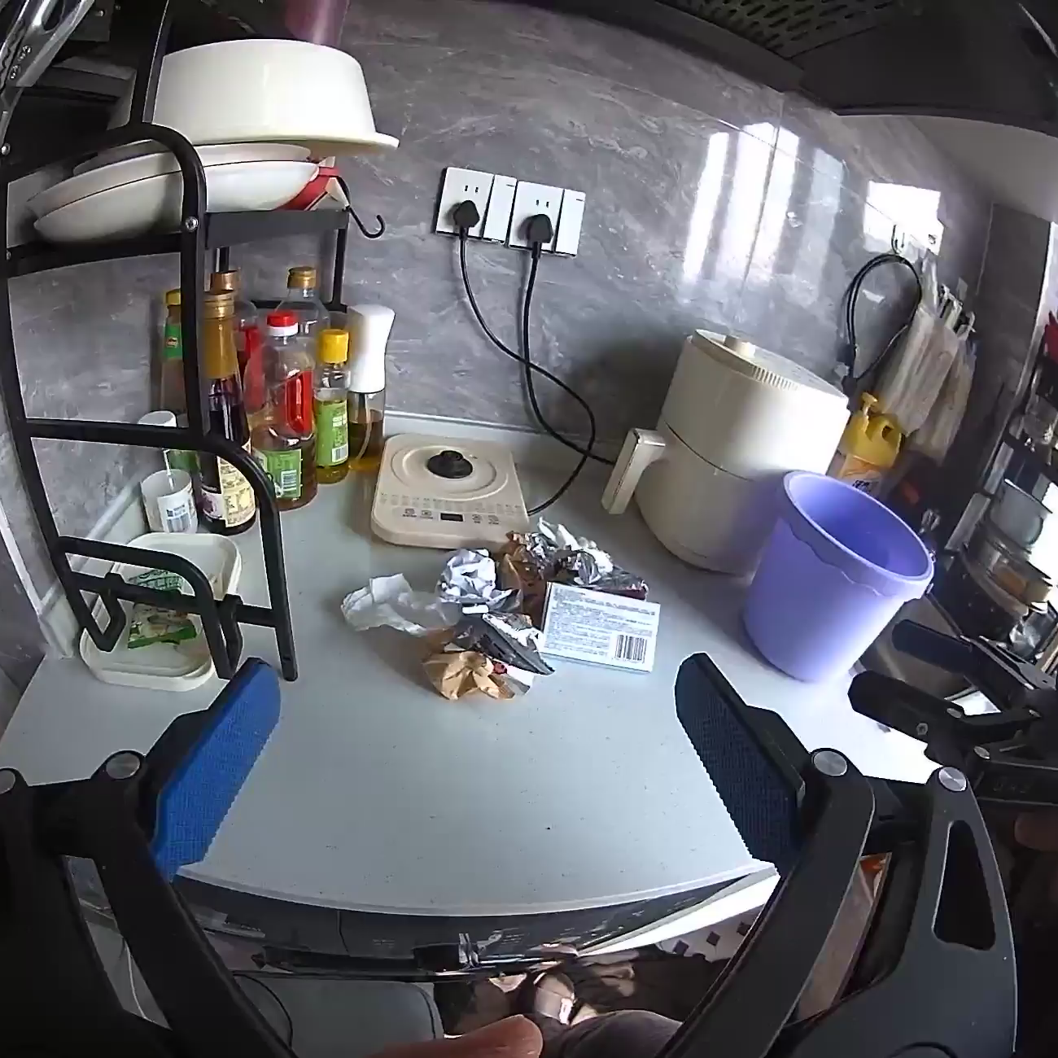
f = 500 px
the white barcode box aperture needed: 62 millimetres
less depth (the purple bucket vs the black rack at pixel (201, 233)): the black rack
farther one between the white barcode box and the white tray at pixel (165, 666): the white barcode box
